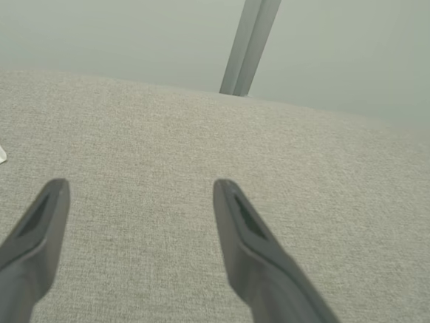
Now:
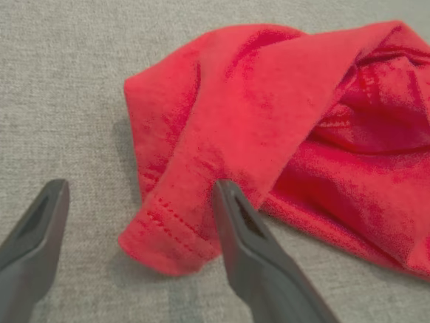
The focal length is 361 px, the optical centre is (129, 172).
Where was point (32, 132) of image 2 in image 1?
[191, 218]
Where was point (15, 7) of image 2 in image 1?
[176, 154]
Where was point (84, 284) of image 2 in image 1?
[223, 293]
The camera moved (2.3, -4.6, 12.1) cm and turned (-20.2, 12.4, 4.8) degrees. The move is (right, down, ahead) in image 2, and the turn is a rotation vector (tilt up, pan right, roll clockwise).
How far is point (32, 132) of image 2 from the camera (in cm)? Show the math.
Same point in image 1: (191, 218)
Lens distortion: small
Corrected for the turn = (191, 218) rotated by (20.2, -12.4, -4.8) degrees = (110, 87)
Disparity in x = 110 − 32 = 78 px
Pixels from centre = 110 − 129 = -19 px
Depth = (focal length × move right − pixels from centre × move ahead) ÷ disparity = (361 × 2.3 − (-19) × 12.1) ÷ 78 = (830.3 − (-229.9)) ÷ 78 = 1060.2 ÷ 78 = 13.6 cm
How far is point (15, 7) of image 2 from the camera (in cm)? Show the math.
Same point in image 1: (176, 154)
Lens distortion: small
Corrected for the turn = (176, 154) rotated by (20.2, -12.4, -4.8) degrees = (90, 17)
Disparity in x = 90 − 15 = 75 px
Pixels from centre = 90 − 129 = -39 px
Depth = (focal length × move right − pixels from centre × move ahead) ÷ disparity = (361 × 2.3 − (-39) × 12.1) ÷ 75 = (830.3 − (-471.9)) ÷ 75 = 1302.2 ÷ 75 = 17.4 cm
